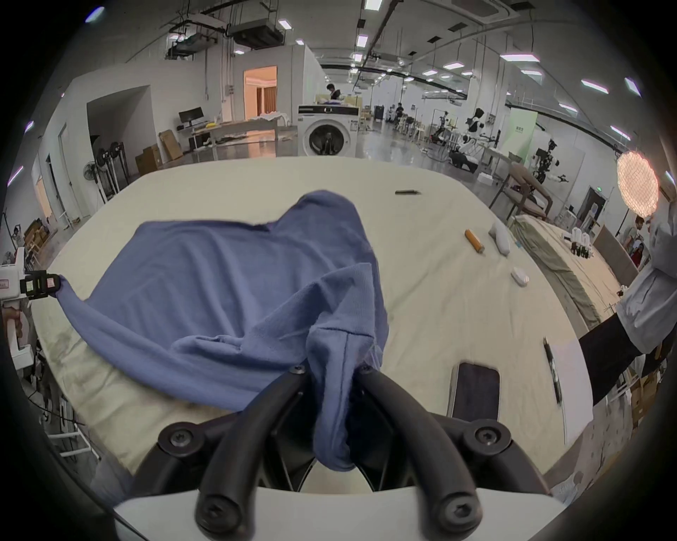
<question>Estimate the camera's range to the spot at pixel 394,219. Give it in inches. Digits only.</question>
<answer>18.5</answer>
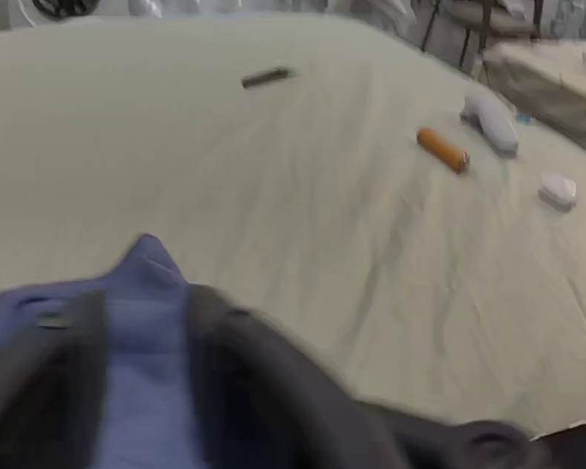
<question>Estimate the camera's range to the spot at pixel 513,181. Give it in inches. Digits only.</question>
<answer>18.6</answer>
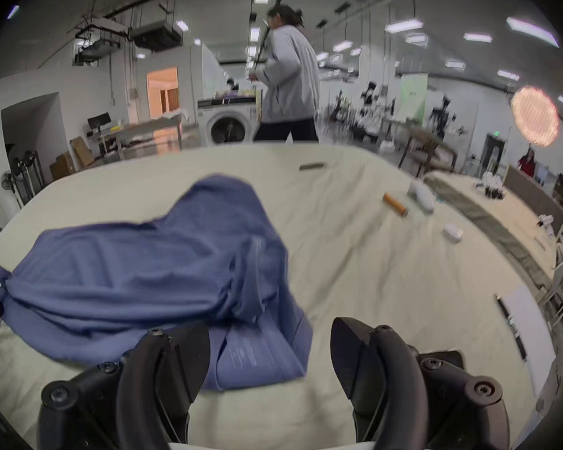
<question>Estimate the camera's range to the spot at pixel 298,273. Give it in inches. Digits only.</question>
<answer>9.6</answer>
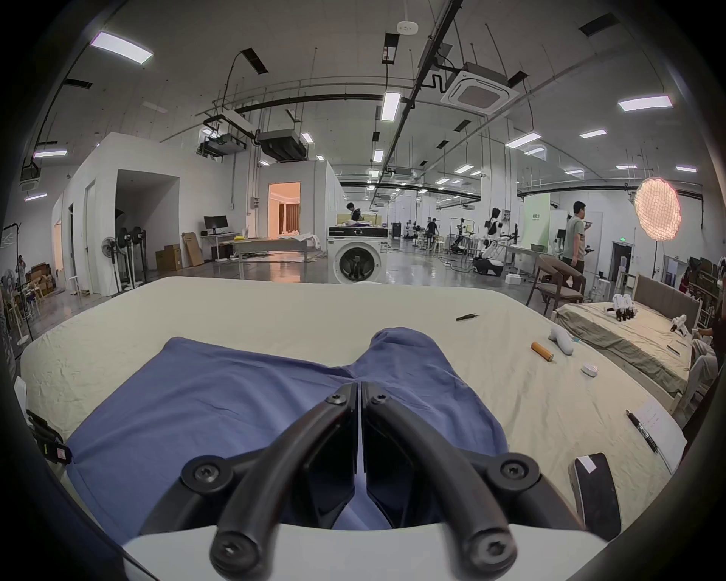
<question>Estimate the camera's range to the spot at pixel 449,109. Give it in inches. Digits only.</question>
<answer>202.8</answer>
